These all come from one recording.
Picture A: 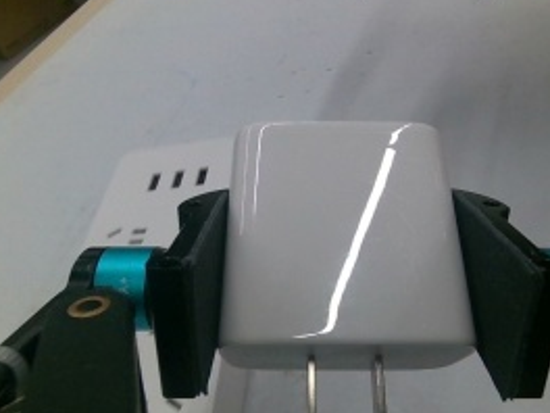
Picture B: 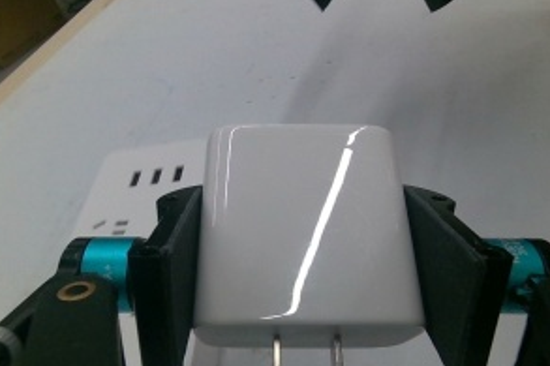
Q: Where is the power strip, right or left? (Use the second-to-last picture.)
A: left
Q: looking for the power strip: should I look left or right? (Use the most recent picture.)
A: left
